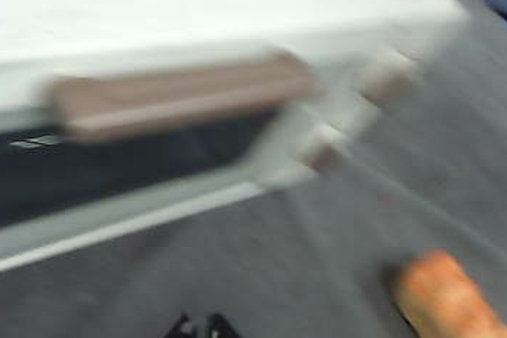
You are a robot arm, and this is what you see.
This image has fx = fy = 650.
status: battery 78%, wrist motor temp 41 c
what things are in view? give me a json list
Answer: ["white appliance with a dark window", "brown handle", "knobs", "orange object", "grey surface", "gripper tips"]
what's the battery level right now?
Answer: the battery is at 78%.
if the hand moves 16 centimeters straight ahead, does it still fall short of the golden-orange bread at (x=458, y=319)
Answer: yes
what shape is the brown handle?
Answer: it's a long bar with rounded ends.
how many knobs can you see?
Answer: two knobs
how much left or right till im lined up with the golden-orange bread at (x=458, y=319)
Answer: 18.6 centimeters to the right
